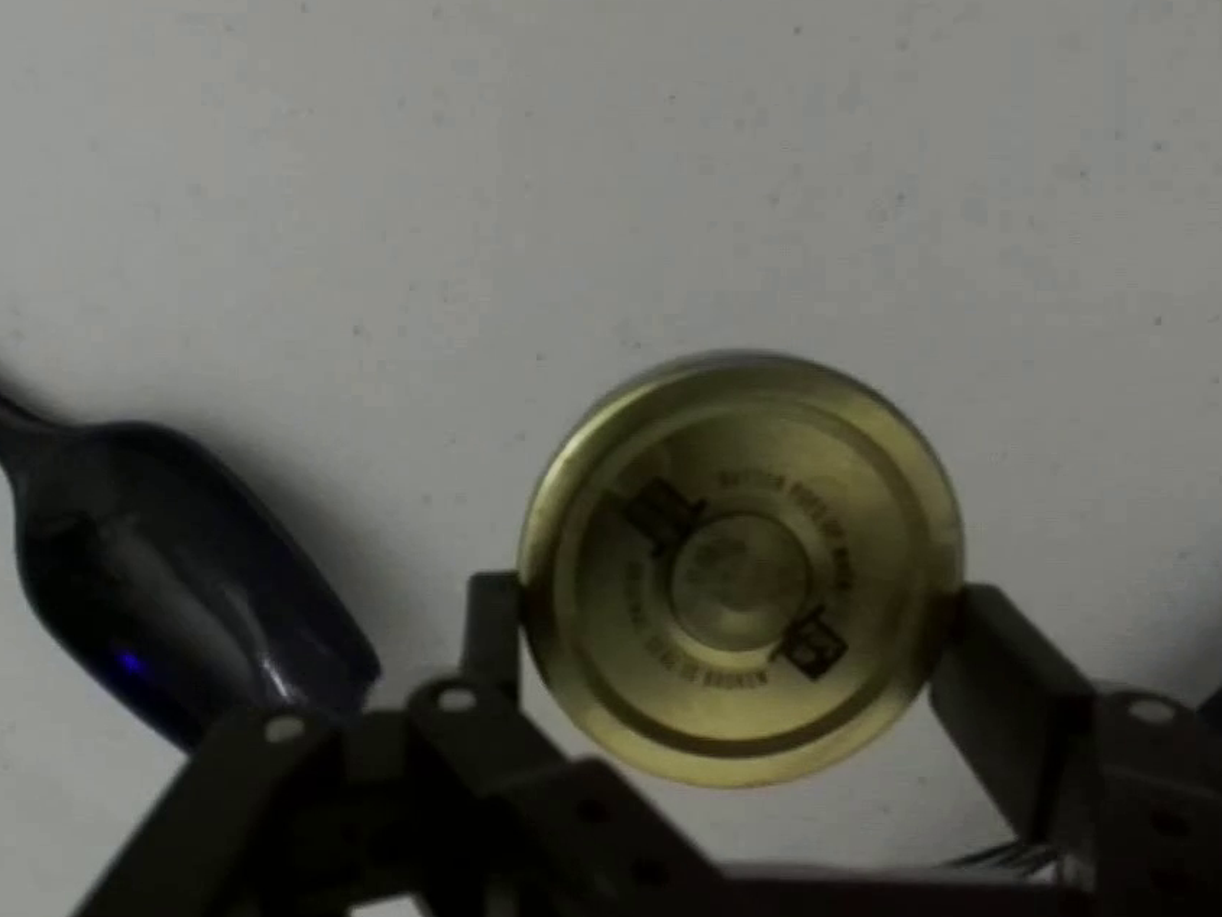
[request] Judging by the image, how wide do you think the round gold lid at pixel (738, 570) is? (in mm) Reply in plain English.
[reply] The real-world width of the round gold lid at pixel (738, 570) is close to 65 millimeters.
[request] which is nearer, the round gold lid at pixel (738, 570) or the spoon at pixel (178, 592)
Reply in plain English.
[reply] Of the round gold lid at pixel (738, 570) and the spoon at pixel (178, 592), the camera is closer to the round gold lid.
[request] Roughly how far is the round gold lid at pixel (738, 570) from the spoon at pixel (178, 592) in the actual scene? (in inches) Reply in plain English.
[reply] A string stretched from the round gold lid at pixel (738, 570) to the spoon at pixel (178, 592) would measure 4.7 inches.
